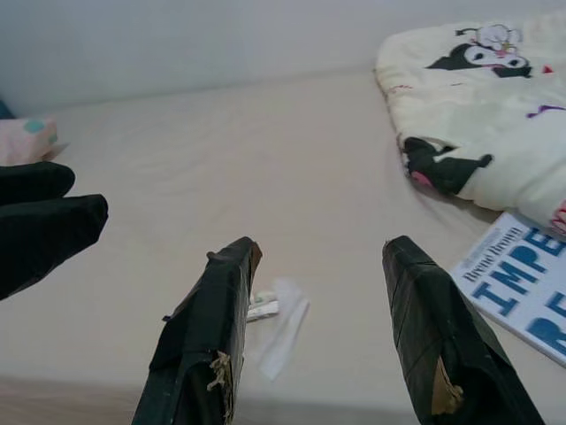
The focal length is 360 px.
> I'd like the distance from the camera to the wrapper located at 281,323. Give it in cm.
I'd say 44.6 cm.
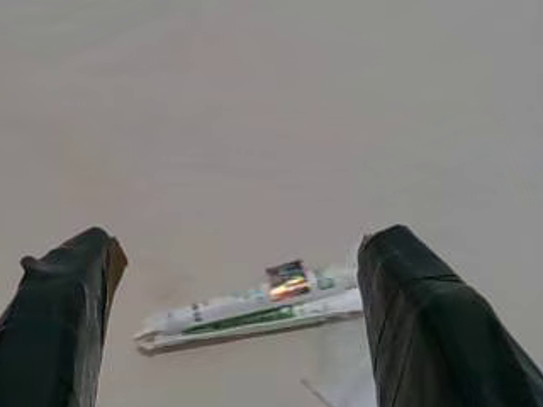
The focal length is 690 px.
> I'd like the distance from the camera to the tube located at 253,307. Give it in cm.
I'd say 44.2 cm.
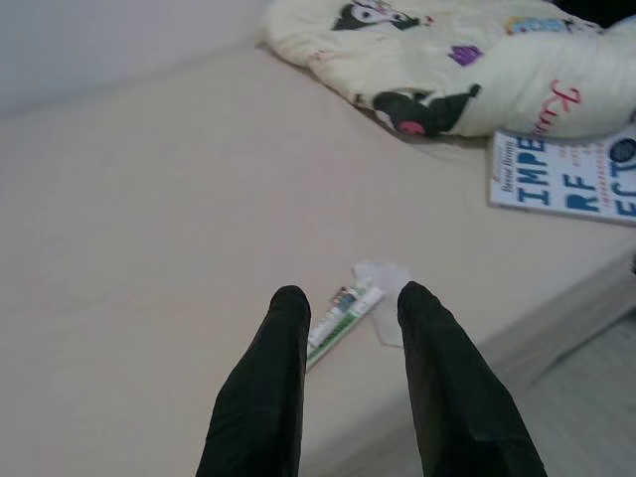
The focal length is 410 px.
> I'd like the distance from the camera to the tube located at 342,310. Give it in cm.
I'd say 44.6 cm.
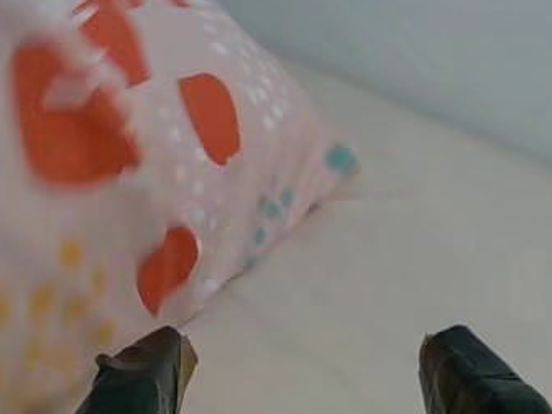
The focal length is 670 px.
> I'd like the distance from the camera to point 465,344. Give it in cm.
I'd say 9.9 cm.
